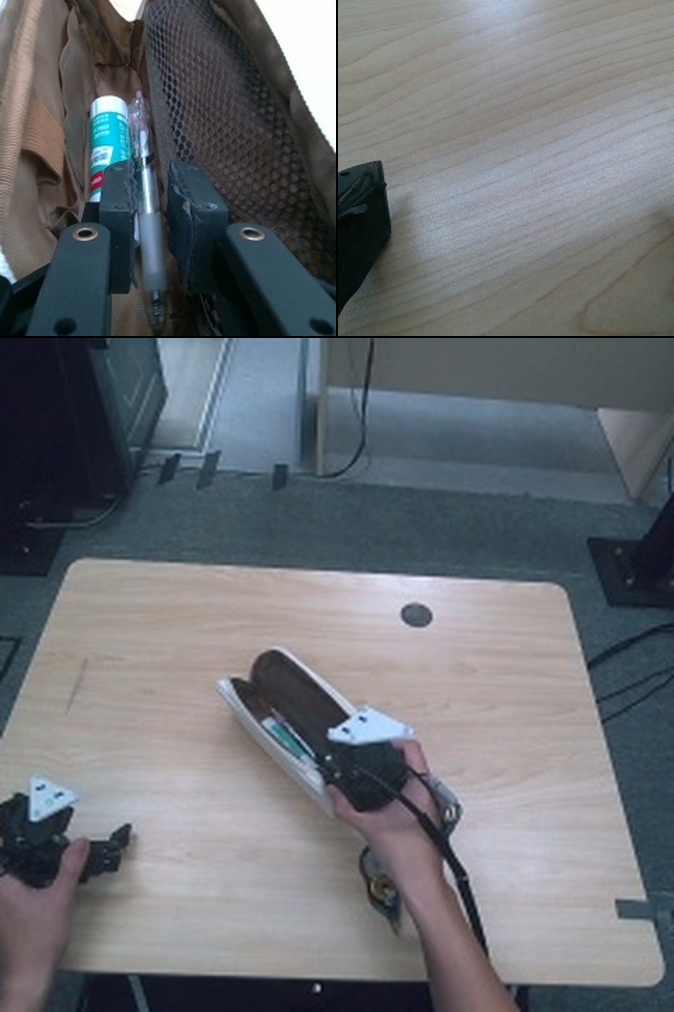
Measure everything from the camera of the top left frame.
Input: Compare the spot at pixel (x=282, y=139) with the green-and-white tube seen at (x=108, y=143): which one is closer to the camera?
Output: spot at pixel (x=282, y=139)
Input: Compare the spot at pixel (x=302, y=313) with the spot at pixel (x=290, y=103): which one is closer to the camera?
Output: spot at pixel (x=302, y=313)
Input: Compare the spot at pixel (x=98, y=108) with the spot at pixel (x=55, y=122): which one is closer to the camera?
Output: spot at pixel (x=55, y=122)
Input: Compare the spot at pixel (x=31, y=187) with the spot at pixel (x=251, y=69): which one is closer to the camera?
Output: spot at pixel (x=31, y=187)
